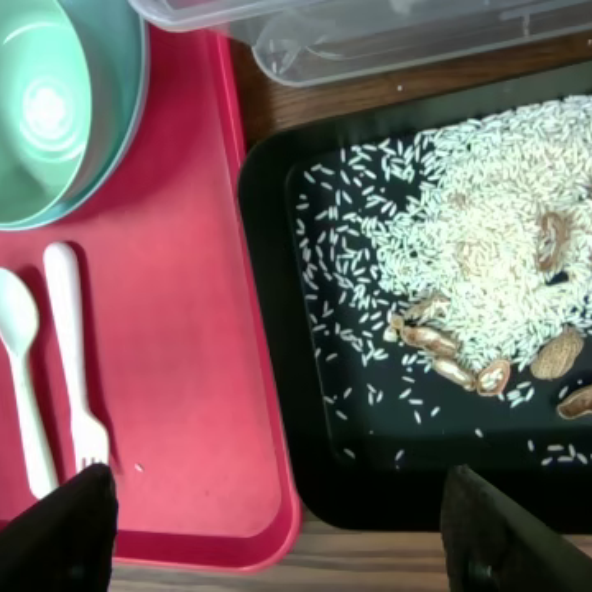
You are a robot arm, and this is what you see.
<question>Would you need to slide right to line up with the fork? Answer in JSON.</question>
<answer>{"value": false}</answer>
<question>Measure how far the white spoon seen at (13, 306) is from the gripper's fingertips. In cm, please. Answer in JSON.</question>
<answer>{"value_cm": 27.9}</answer>
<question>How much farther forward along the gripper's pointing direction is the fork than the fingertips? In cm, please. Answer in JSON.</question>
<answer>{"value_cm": 21.2}</answer>
